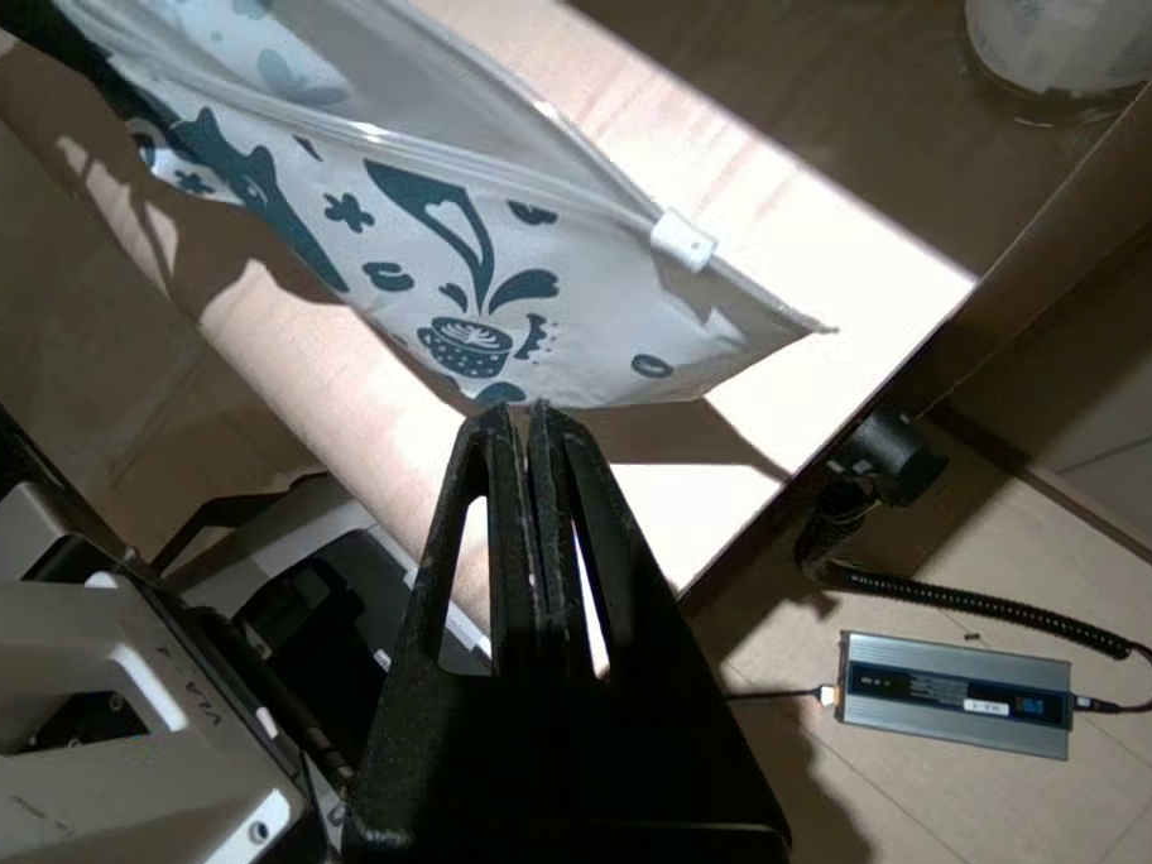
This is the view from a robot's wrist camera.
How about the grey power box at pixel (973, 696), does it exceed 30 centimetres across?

no

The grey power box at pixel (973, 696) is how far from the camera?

~89.9 centimetres

